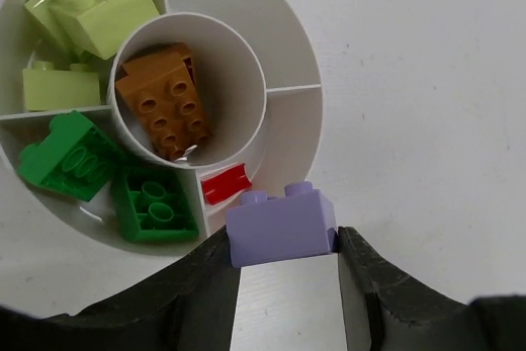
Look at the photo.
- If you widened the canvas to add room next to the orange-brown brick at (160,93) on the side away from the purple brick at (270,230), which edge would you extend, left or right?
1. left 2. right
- 1
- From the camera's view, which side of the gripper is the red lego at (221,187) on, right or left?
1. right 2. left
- 2
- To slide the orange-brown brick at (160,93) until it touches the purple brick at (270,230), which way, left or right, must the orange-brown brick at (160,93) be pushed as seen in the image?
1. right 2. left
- 1
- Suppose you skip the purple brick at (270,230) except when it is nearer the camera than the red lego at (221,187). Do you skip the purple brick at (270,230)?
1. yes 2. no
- 2
